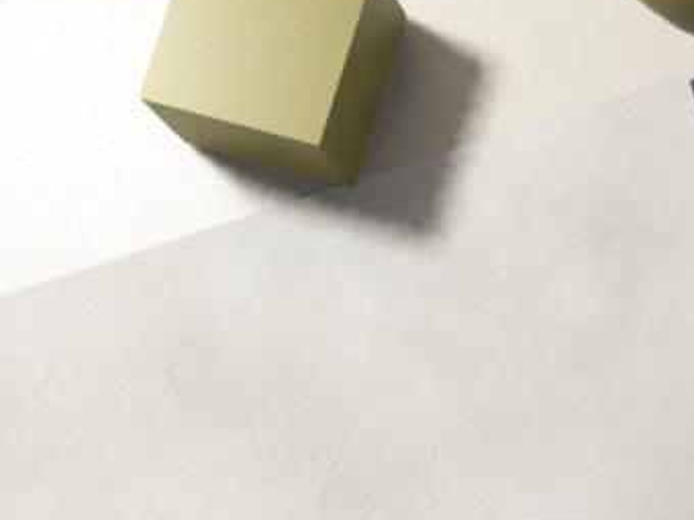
distance camera to the block located at (274,52) (cm): 80.5
measured distance the block located at (274,52) to point (343,156) (cm): 3.9
camera range to point (358,304) (cm): 84.0
